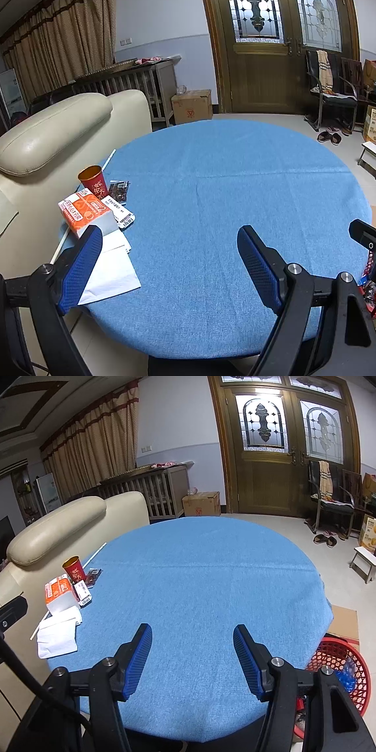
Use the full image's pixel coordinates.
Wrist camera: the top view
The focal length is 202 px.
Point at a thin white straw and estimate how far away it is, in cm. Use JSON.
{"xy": [108, 159], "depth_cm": 72.5}
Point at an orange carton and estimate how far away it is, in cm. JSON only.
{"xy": [85, 213], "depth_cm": 38.2}
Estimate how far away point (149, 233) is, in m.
0.41
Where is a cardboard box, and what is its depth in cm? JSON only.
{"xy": [191, 106], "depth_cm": 230.1}
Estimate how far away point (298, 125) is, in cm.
206.2
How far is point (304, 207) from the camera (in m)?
0.38
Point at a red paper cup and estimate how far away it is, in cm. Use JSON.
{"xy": [93, 180], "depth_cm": 49.0}
